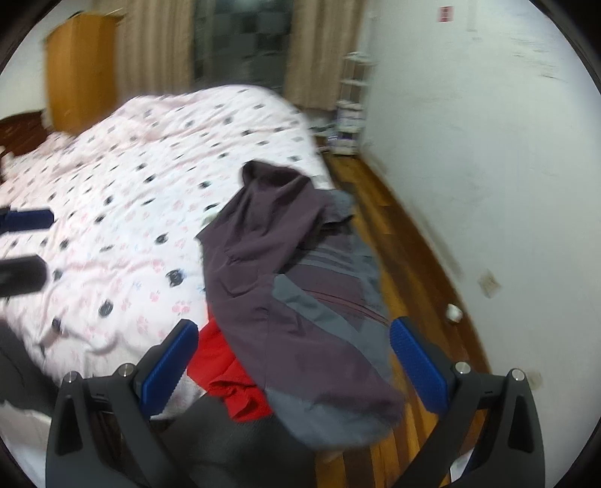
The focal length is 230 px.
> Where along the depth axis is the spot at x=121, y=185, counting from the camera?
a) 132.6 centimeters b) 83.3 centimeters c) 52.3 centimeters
c
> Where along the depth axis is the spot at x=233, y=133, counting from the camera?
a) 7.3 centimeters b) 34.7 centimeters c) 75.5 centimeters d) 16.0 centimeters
c
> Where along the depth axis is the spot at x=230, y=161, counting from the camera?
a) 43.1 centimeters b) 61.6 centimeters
b
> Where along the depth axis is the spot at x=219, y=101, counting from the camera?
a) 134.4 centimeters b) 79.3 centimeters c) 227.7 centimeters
b
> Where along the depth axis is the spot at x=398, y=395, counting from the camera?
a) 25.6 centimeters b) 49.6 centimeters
a
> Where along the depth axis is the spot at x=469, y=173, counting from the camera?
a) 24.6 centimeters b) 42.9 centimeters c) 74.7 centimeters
c
